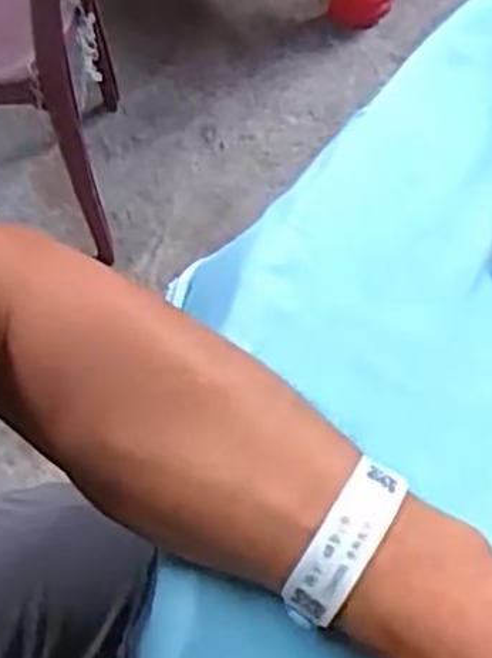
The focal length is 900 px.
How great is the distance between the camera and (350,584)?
1.089 feet

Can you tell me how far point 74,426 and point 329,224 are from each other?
0.171m

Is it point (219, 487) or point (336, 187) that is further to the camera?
point (336, 187)

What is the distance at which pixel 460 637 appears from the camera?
1.047 feet

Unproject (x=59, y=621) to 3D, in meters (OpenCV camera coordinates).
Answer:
(-0.130, 0.202, 0.617)

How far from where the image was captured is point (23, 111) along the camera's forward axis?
1339 millimetres

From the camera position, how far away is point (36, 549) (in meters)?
0.632

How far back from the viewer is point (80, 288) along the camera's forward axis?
1.189 feet

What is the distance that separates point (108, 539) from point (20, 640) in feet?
0.295

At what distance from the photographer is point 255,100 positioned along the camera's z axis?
5.013ft

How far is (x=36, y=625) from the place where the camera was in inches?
24.13

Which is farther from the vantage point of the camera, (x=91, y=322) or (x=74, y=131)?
(x=74, y=131)

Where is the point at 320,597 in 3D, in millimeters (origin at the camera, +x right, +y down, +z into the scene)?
(27, 98, 335)

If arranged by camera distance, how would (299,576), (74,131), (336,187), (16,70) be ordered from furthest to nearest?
1. (74,131)
2. (16,70)
3. (336,187)
4. (299,576)

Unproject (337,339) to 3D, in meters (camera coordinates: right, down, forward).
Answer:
(0.042, 0.005, 0.427)

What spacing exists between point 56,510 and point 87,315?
0.325 m

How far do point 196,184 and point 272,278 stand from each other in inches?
42.42

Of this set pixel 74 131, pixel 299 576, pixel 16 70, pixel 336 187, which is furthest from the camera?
pixel 74 131

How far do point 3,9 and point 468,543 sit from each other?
905 mm

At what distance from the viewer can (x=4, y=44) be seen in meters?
0.997

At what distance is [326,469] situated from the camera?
1.145ft

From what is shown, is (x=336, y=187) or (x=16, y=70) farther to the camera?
(x=16, y=70)
